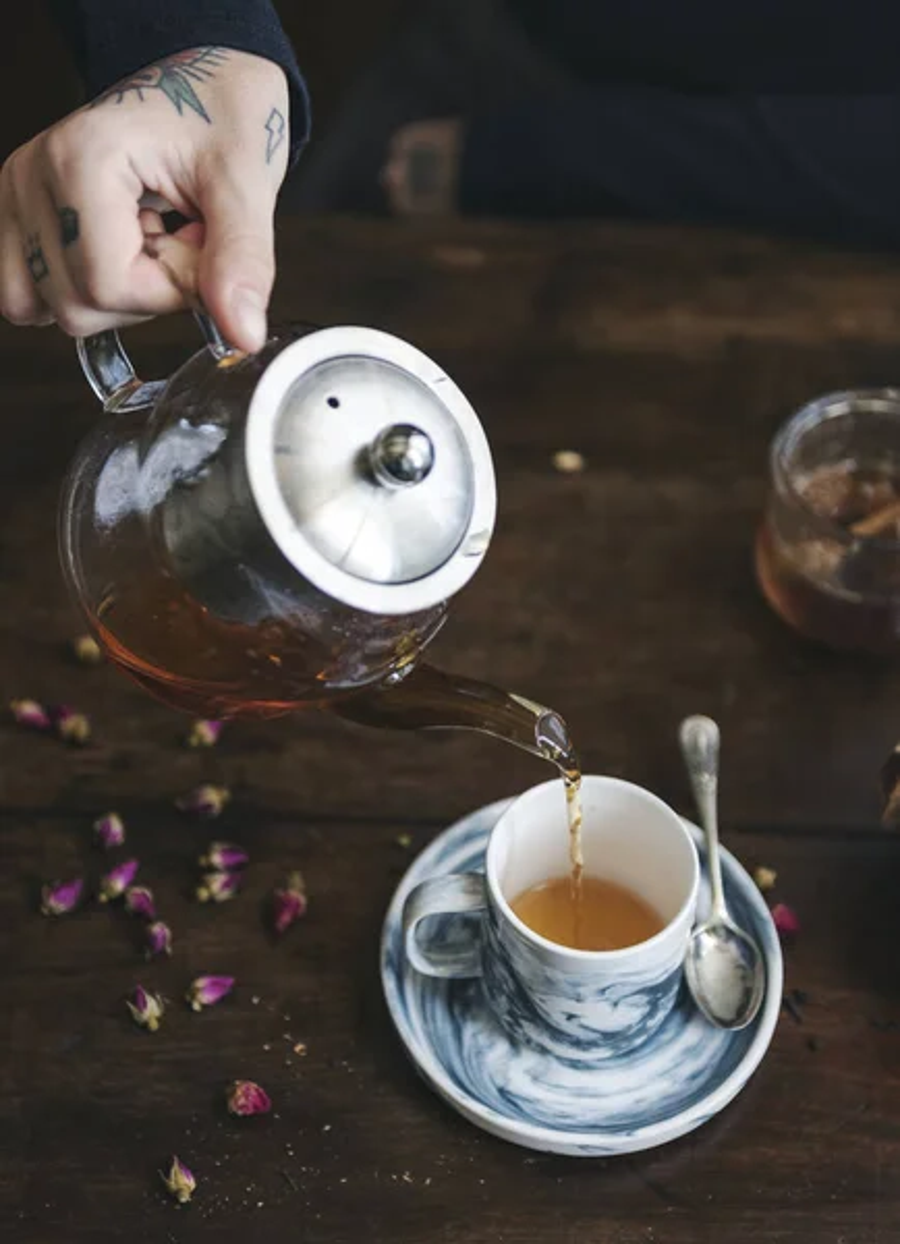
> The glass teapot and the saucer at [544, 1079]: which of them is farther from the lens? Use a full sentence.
Of the pair the glass teapot and the saucer at [544, 1079], the one farther out is the saucer.
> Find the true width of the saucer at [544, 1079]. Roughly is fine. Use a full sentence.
The saucer at [544, 1079] has a width of 14 centimetres.
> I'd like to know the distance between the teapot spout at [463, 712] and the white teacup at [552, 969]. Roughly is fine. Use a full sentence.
The vector from the teapot spout at [463, 712] to the white teacup at [552, 969] has a length of 10 centimetres.
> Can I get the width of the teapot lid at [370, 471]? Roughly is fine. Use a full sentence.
The real-world width of the teapot lid at [370, 471] is close to 9 centimetres.
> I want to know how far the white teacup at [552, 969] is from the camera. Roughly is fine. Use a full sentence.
Looking through the camera, the white teacup at [552, 969] is about 84 centimetres away.
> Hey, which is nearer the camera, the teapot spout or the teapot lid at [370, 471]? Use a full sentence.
Comparing how far the teapot spout and the teapot lid at [370, 471] are from the camera, the nearer is the teapot lid.
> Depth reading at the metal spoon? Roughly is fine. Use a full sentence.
The camera sees the metal spoon at a depth of 91 centimetres.
